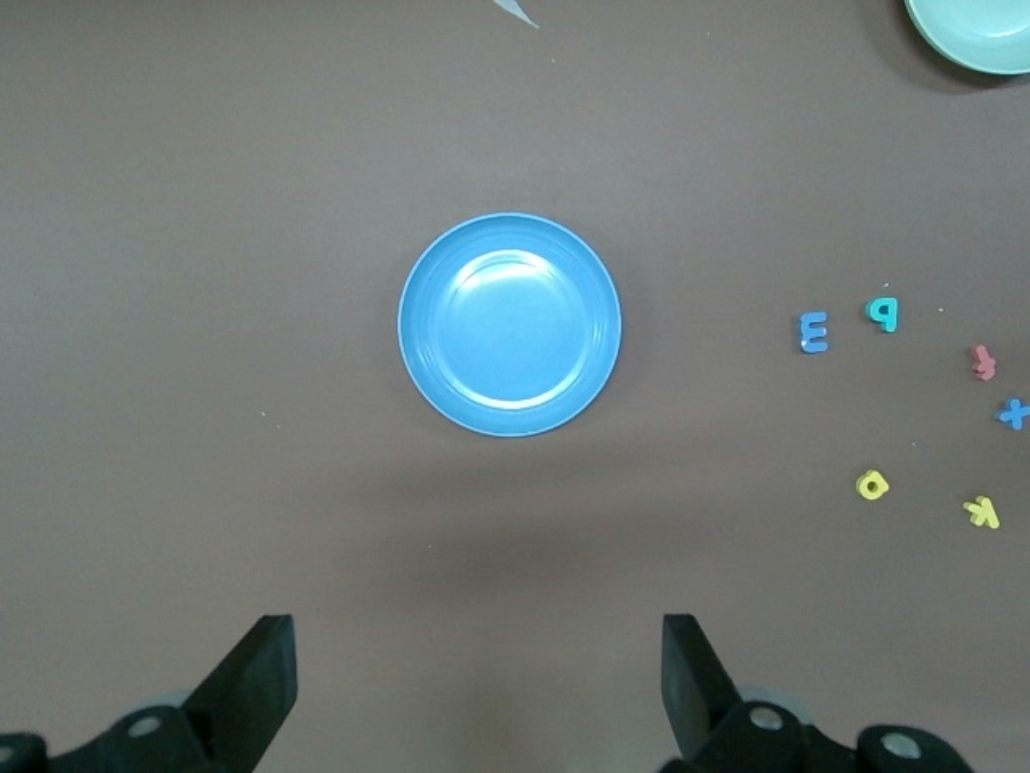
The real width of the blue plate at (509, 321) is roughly 20 cm.
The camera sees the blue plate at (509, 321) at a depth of 57 cm.
